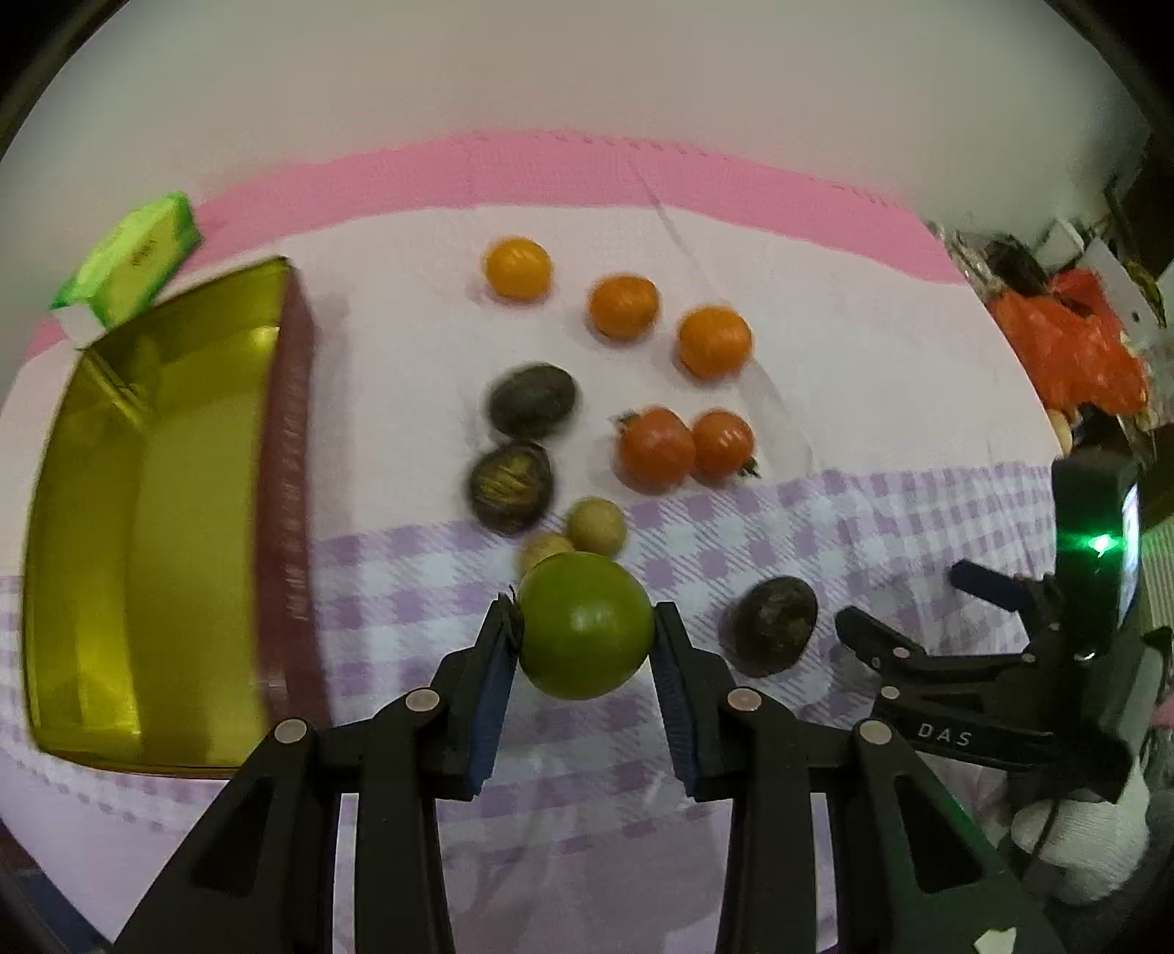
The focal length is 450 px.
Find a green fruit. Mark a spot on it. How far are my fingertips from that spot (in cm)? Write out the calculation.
Where the fingertips would meet: at (583, 617), depth ≈ 13.1 cm
Green fruit: at (585, 626), depth ≈ 10.6 cm
Ahead = object depth - fingertip depth = 10.6 - 13.1 = -2.5 cm
Right of the fingertips ≈ 0.1 cm
Down from the fingertips ≈ -0.4 cm
Total distance = √(ahead² + right² + down²) = √((-2.5)² + 0.1² + (-0.4)²) = 2.5 cm
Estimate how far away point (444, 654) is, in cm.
15.7
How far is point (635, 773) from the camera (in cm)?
14.9
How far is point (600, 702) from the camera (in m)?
0.159
